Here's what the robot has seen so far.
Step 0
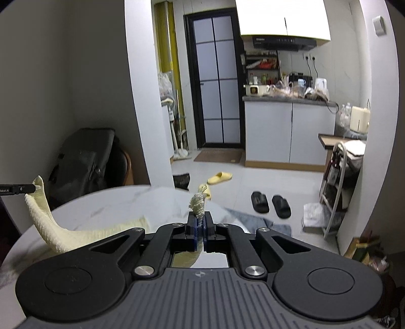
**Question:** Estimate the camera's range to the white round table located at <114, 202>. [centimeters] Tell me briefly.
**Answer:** Around 43.2 cm.

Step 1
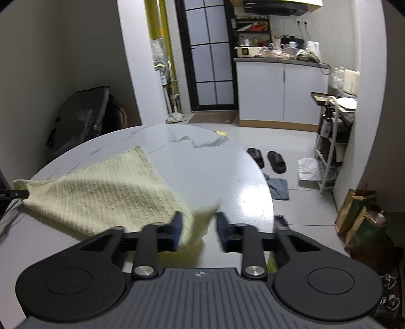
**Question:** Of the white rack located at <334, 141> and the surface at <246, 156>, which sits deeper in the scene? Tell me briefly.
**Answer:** Probably the white rack located at <334, 141>.

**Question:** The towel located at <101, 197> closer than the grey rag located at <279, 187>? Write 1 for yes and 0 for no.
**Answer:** 1

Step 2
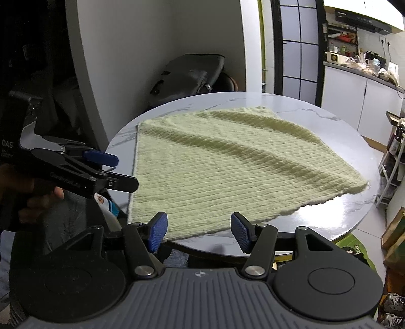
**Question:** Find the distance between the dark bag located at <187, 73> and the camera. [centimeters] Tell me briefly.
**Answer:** 85.4 cm or so.

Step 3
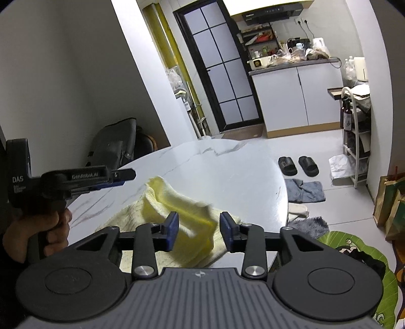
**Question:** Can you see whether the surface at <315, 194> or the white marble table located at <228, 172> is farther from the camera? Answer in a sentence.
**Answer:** The surface at <315, 194> is the more distant one.

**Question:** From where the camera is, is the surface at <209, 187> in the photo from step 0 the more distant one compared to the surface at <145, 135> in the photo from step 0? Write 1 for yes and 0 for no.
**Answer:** 1

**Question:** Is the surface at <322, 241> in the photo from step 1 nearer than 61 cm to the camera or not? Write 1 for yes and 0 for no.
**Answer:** 0

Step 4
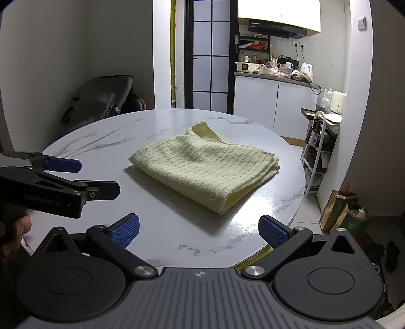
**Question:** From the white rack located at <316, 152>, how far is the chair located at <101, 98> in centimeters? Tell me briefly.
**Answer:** Just about 139.1 cm.

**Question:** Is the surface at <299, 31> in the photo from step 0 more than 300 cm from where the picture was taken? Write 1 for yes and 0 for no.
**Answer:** 0

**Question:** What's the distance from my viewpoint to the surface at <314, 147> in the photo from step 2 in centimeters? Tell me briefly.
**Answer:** Roughly 27.7 cm from the viewpoint.

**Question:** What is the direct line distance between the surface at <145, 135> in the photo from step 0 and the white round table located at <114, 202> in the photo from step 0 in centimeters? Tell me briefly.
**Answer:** Best guess: 51.4 cm.

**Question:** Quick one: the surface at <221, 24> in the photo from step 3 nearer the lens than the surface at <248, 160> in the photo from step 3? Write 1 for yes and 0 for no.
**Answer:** 0

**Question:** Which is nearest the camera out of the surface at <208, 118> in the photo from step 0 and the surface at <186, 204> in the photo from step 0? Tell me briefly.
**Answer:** Closer: the surface at <186, 204> in the photo from step 0

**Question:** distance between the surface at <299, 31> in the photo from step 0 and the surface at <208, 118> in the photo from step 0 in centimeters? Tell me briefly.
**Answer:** Estimated: 164.9 cm.

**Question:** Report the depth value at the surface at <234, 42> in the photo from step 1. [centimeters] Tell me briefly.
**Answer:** Estimated at 187.2 cm.

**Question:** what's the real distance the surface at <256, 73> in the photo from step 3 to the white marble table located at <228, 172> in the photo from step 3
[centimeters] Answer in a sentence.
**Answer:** I'd say 175.1 cm.

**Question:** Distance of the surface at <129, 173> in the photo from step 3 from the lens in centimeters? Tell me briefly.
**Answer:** 25.3 cm or so.

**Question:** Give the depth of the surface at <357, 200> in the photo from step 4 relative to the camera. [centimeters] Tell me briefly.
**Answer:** Somewhere near 89.4 cm.

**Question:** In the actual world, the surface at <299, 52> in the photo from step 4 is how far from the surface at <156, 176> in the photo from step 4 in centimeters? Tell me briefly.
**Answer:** 262.1 cm or so.

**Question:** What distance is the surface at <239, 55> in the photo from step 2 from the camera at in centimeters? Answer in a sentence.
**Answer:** It's 83.5 cm away.

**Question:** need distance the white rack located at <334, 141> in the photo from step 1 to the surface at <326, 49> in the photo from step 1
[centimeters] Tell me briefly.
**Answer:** Close to 161.2 cm.

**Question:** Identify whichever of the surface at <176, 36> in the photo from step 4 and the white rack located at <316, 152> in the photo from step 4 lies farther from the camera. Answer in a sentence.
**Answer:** The surface at <176, 36> in the photo from step 4 sits farther back.

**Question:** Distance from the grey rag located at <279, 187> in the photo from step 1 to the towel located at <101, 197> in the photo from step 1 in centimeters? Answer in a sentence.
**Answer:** That's roughly 118.4 cm.

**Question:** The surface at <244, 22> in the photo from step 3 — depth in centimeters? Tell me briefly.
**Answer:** Looks like 171.7 cm.

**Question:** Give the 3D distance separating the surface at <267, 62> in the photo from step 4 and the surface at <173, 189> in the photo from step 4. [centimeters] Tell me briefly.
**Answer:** 227.6 cm or so.

